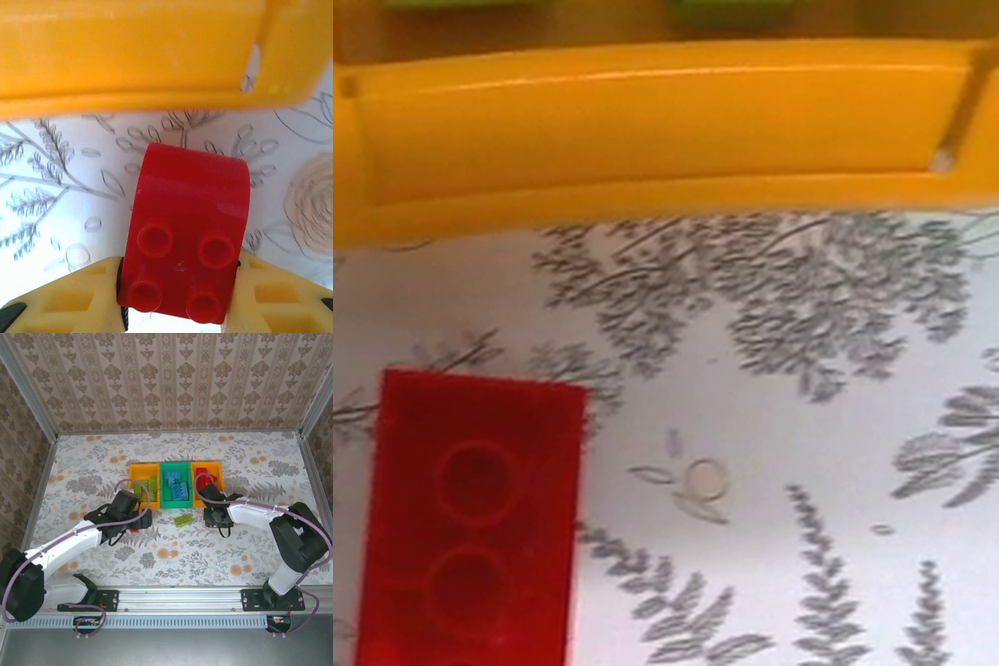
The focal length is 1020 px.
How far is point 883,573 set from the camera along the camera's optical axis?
0.618 ft

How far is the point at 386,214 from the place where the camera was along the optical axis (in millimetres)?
142

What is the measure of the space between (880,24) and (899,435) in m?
0.07

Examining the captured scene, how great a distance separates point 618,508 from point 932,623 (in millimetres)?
61

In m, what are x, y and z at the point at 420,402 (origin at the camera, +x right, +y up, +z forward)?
(-0.037, -0.010, 0.150)

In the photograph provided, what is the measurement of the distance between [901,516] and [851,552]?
12mm

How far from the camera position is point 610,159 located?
0.490 ft

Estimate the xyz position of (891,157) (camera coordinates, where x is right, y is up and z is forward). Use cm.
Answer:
(3.4, 2.7, 16.2)

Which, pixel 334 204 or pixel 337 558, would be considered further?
pixel 337 558

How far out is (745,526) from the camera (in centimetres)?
18.3

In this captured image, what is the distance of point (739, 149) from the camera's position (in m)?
0.15

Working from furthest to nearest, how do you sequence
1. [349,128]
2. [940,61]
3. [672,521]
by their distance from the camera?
[672,521] > [940,61] > [349,128]

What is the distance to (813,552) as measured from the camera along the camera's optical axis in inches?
7.31

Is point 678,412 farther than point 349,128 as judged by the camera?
Yes

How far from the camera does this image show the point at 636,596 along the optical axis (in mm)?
177

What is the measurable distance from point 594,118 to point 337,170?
0.04m

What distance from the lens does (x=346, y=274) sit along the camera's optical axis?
0.17 meters

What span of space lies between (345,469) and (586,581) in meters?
0.05

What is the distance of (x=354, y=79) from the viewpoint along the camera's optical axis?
13.1 centimetres

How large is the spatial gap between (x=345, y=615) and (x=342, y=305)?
2.06 inches

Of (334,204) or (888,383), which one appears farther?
(888,383)

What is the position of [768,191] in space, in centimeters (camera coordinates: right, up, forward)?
(1.5, 2.2, 15.9)

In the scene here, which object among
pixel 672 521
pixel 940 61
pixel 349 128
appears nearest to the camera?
pixel 349 128
